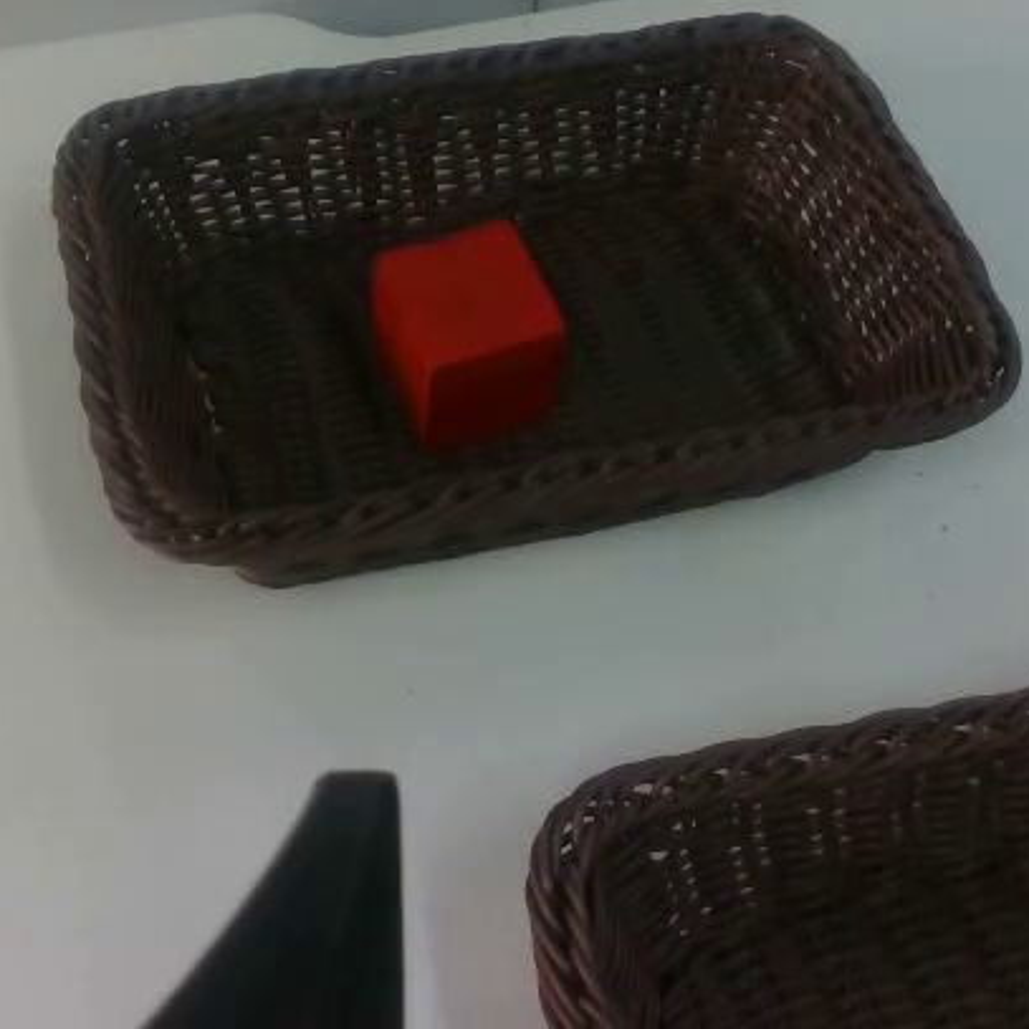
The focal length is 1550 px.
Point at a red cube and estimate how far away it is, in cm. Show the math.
Position in the image: (468, 319)
Endpoints: (445, 239), (499, 434)
Apparent span = √((499 - 445)² + (434 - 239)²) = 202 px
Actual span ≈ 6.8 cm
Depth = focal length × actual span / apparent span = 1550 × 6.8 / 202 = 52.2 cm
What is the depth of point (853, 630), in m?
0.514
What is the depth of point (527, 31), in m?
0.684
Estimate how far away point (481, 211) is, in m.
0.591
